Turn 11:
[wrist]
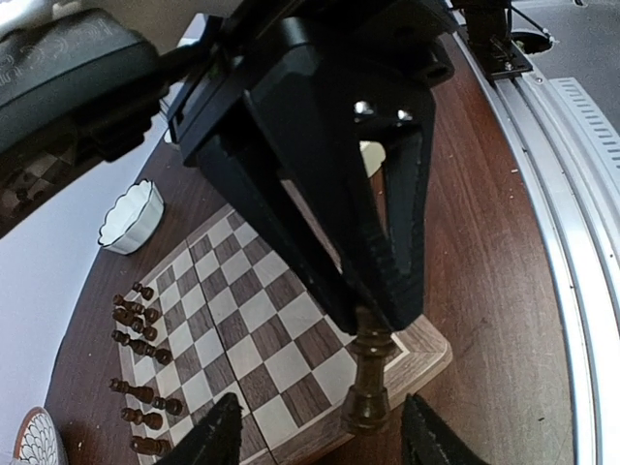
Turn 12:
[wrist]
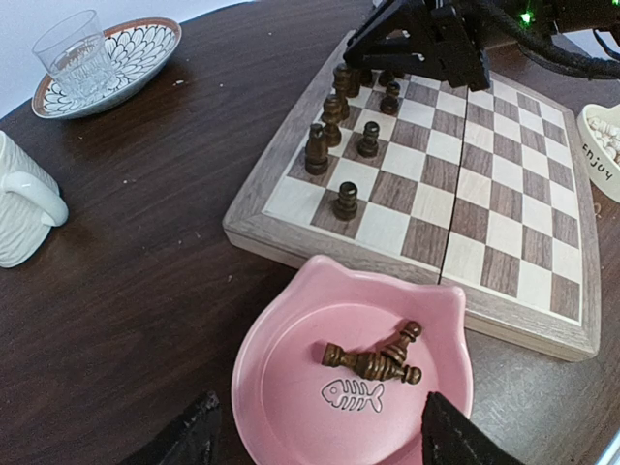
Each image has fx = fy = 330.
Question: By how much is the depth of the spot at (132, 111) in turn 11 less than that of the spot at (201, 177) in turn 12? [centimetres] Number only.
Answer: 20

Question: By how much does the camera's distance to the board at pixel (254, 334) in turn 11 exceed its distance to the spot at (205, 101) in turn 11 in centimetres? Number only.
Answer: 17

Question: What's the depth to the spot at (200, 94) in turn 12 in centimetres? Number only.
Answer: 30

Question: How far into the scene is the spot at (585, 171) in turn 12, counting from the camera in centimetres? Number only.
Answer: 24

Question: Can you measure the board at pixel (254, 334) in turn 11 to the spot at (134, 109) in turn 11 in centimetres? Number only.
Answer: 23

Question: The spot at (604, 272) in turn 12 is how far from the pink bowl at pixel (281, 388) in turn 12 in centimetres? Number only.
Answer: 29

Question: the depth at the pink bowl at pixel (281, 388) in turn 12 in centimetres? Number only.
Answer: 17

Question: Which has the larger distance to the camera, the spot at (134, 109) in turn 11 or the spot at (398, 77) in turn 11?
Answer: spot at (398, 77) in turn 11

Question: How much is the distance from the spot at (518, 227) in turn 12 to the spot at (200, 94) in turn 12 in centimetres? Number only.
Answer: 32

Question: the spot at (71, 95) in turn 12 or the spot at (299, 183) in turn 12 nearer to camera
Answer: spot at (299, 183) in turn 12

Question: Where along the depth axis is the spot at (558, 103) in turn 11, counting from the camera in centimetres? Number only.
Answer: 28

